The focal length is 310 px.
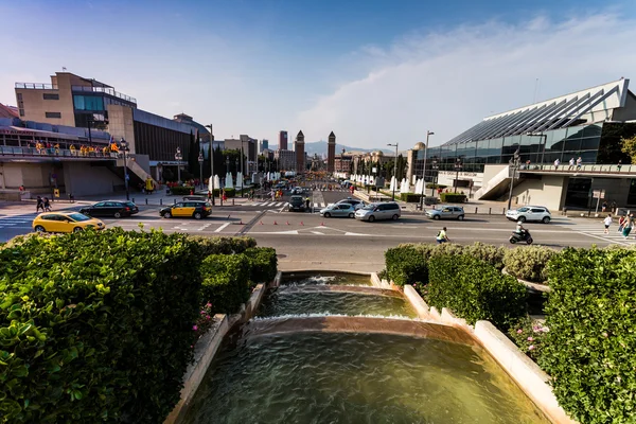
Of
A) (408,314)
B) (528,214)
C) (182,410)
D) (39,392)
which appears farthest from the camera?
(528,214)

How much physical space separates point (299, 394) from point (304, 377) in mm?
410

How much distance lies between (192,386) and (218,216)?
2193 centimetres

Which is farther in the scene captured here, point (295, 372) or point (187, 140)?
point (187, 140)

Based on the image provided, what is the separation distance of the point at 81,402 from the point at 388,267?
972 centimetres

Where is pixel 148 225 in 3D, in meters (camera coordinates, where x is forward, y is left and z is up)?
(21.47, 11.86, -0.93)

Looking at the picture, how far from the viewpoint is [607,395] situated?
360 centimetres

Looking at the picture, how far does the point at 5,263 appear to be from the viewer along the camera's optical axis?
3.60 metres

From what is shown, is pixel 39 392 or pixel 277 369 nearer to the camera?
pixel 39 392

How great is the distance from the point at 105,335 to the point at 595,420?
5.57 m

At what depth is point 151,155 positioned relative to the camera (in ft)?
187

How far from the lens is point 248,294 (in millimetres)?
7895

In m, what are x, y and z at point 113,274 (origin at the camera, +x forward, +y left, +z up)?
(3.25, 2.17, -0.66)

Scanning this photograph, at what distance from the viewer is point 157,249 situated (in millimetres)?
4266

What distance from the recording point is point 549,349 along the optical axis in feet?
14.9

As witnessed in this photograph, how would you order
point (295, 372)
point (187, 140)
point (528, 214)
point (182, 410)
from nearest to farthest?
point (182, 410) < point (295, 372) < point (528, 214) < point (187, 140)

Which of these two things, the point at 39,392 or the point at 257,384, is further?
the point at 257,384

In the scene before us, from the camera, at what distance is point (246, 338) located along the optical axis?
6.38 meters

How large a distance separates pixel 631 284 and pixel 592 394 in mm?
1455

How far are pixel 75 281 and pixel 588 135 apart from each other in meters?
44.1

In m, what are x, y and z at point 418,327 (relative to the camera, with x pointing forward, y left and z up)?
(6.81, -2.23, -2.56)

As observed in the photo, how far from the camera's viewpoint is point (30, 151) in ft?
97.1

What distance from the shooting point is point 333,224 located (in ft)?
76.4
